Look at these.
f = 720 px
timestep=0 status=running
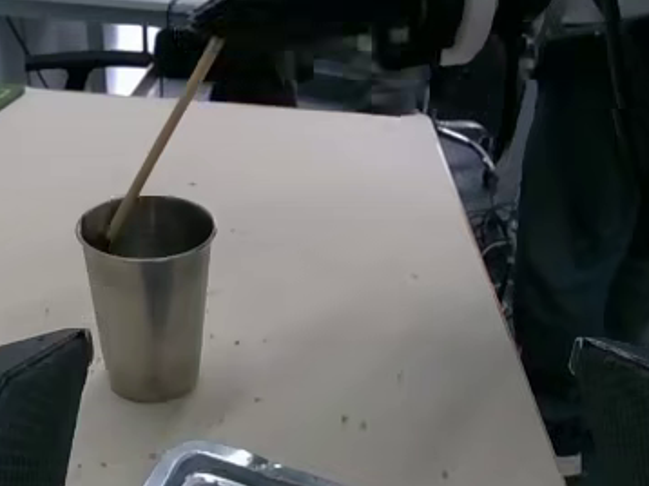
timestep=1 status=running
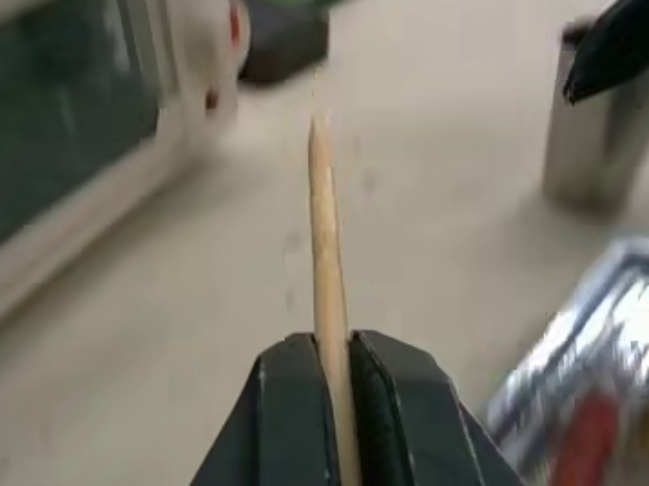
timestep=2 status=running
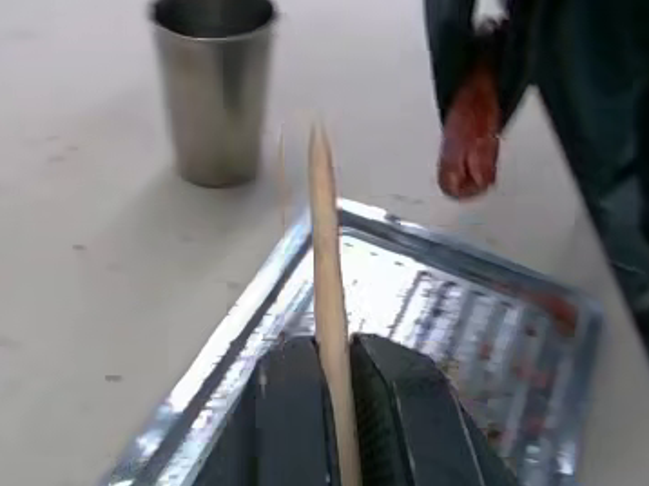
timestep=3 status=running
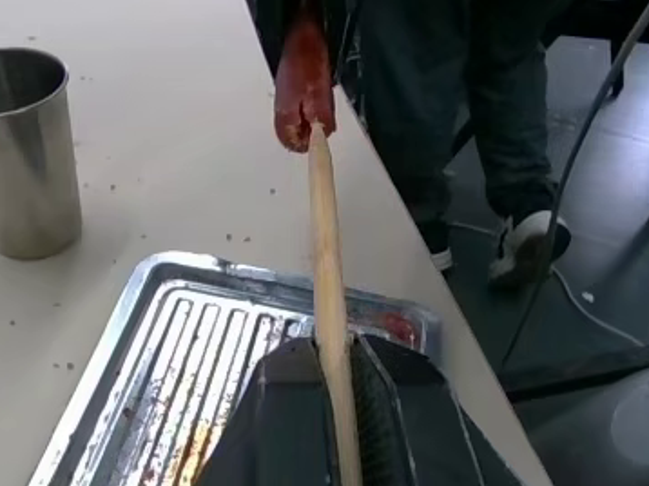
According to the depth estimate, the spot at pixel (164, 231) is 35.1 cm from the camera.
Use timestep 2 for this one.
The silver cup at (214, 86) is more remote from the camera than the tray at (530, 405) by 7.3 cm.
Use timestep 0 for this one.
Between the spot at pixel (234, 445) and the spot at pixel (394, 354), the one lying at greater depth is the spot at pixel (394, 354).
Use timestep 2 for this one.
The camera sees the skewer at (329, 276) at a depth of 11.4 cm.
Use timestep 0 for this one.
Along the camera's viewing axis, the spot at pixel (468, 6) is 28.5 cm out.
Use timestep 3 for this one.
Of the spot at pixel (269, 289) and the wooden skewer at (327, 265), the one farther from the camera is the spot at pixel (269, 289).
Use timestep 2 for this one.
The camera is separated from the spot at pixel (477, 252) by 31.5 cm.
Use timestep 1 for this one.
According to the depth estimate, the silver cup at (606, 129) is 35.5 cm from the camera.
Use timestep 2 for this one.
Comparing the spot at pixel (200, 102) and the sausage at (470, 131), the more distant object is the spot at pixel (200, 102).
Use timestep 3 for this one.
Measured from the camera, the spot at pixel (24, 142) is 29.6 cm away.
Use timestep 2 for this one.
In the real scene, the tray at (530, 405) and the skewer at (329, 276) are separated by 16.1 cm, point to point.
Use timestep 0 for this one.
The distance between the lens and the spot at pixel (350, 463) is 30.2 cm.
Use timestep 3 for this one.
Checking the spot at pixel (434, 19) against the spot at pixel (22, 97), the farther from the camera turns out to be the spot at pixel (434, 19).
